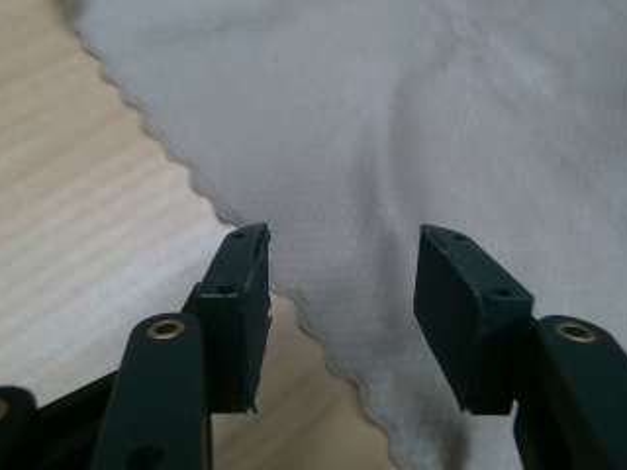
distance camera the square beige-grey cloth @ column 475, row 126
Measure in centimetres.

Close to 15.3cm.

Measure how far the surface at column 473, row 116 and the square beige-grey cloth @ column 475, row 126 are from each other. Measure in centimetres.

I get 0.4cm.

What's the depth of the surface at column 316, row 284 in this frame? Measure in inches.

I'd say 4.9in.

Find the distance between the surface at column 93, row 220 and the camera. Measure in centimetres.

Maybe 12.7cm.

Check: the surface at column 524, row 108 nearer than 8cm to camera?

no

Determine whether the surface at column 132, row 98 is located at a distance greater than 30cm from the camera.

no

